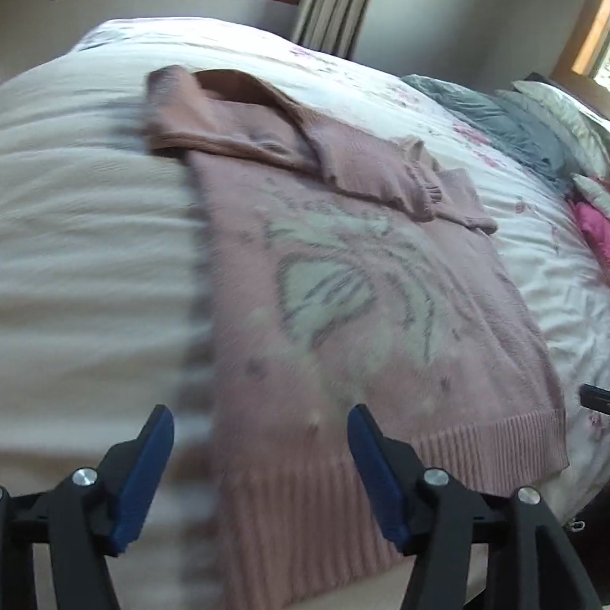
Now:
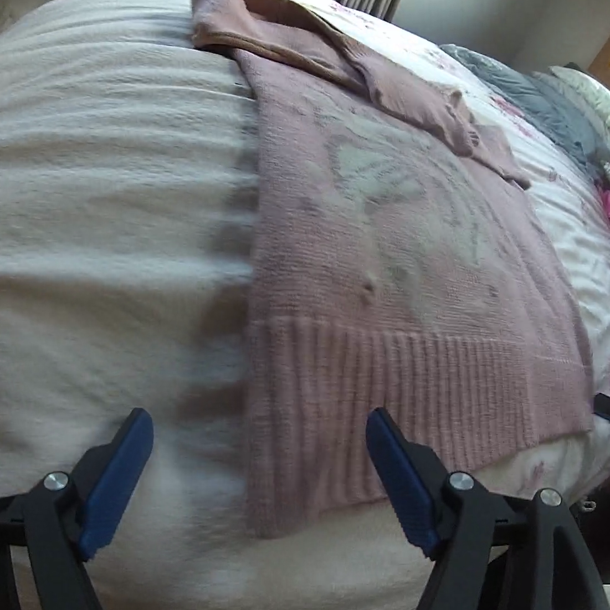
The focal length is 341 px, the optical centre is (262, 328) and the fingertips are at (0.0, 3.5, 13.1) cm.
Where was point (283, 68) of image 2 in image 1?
[236, 168]
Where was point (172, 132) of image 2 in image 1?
[128, 285]
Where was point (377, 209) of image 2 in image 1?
[324, 340]
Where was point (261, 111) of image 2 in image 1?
[212, 245]
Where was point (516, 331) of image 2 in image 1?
[470, 413]
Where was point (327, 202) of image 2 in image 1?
[273, 355]
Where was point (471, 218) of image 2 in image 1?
[427, 305]
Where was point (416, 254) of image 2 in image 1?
[362, 379]
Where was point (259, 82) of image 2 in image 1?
[209, 204]
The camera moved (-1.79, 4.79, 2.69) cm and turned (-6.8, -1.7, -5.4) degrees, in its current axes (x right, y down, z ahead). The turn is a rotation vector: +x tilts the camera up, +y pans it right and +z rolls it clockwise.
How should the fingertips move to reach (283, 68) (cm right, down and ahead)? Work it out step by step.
Match in image 1: (236, 168)
Lens distortion: too large to triangulate
Depth by eye ~ 22.0 cm
Right of the camera ~ 1.8 cm
Down from the camera ~ -21.5 cm
From the fingertips = (right, down, depth) - fingertips = (1.8, -21.5, 22.0) - (0.0, 3.5, 13.1) = (1.8, -25.0, 8.9) cm
If I closed now, would that point be between the fingertips? no
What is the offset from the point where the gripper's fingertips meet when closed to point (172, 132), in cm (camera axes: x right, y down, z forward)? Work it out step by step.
Match in image 1: (128, 285)
Lens distortion: too large to triangulate
Depth by eye ~ 15.2 cm
Right of the camera ~ -4.7 cm
Down from the camera ~ -10.2 cm
From the fingertips = (right, down, depth) - fingertips = (-4.7, -10.2, 15.2) - (0.0, 3.5, 13.1) = (-4.7, -13.7, 2.1) cm
If I closed now, would that point be between the fingertips? no
